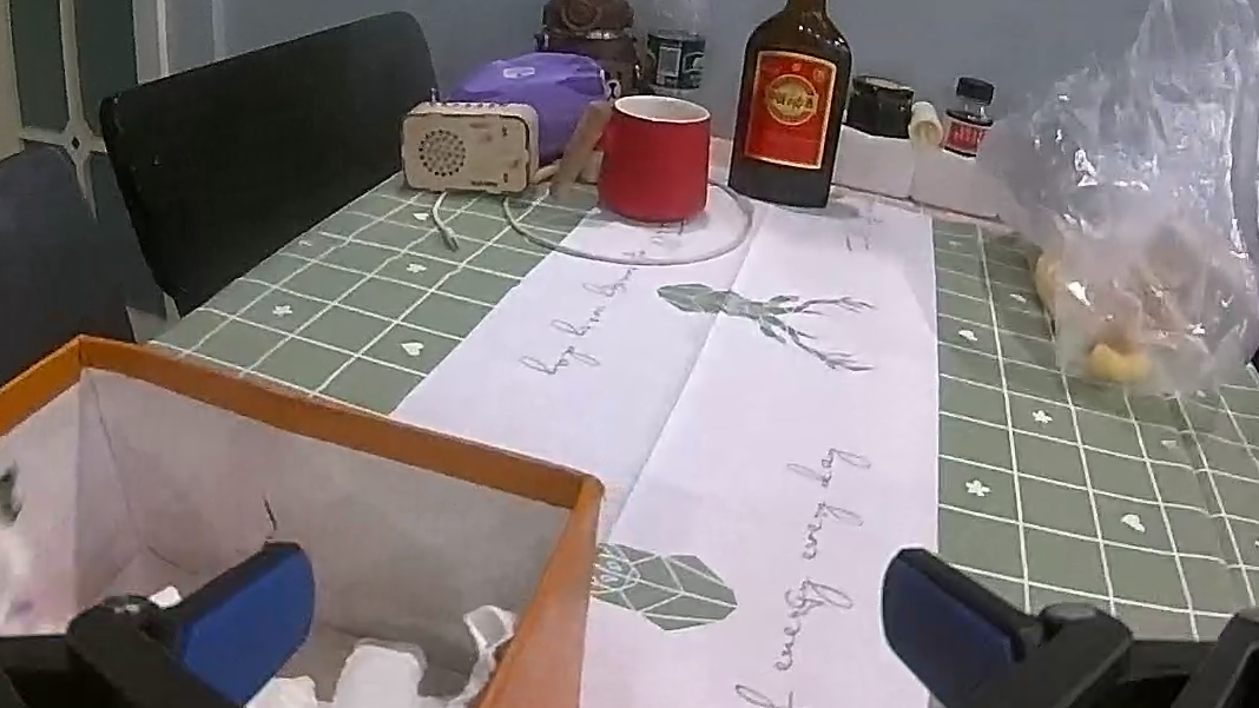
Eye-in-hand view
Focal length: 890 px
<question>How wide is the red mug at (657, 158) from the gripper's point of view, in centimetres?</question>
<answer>8.4cm.</answer>
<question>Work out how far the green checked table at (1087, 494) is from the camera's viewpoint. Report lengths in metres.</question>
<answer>0.439m.</answer>
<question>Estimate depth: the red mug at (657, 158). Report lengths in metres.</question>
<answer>0.681m.</answer>
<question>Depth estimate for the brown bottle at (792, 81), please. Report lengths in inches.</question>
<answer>28.7in.</answer>
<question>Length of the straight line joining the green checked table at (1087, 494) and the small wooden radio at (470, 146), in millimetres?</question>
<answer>531mm.</answer>
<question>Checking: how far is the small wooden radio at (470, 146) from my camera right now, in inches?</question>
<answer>28.1in.</answer>
